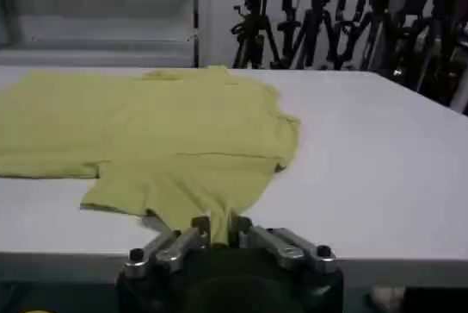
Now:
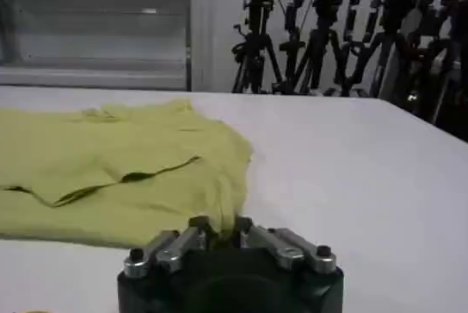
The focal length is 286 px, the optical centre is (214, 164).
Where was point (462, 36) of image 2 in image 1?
[443, 15]
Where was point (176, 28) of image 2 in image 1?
[180, 10]
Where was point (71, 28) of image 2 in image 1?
[75, 9]
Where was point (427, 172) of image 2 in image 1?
[406, 124]
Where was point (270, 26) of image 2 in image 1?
[269, 7]
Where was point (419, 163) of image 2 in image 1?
[401, 118]
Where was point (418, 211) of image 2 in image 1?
[399, 147]
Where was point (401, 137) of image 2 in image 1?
[387, 101]
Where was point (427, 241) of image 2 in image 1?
[404, 163]
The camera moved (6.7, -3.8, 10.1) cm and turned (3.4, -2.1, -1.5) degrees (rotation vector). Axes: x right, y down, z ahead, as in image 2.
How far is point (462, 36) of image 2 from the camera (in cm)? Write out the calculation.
In image 1: (443, 15)
Lens distortion: small
Corrected for the turn = (443, 15) rotated by (-3.4, 2.1, 1.5) degrees = (458, 38)
Parallax in x = 458 - 462 = -4 px, too small to triangulate
Estimated depth ≈ 107.6 cm
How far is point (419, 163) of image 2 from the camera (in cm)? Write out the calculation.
In image 1: (401, 118)
Lens distortion: small
Corrected for the turn = (401, 118) rotated by (-3.4, 2.1, 1.5) degrees = (416, 139)
Parallax in y = 139 - 163 = -24 px
Pixels from centre = 139 - 164 = -25 px
Depth = (focal length × move down - pixels from centre × move ahead) / parallax = (286 × (-3.8) - (-25) × 10.1) / (-24) = (-1086.8 - (-252.5)) / (-24) = -834.3 / (-24) = 34.8 cm
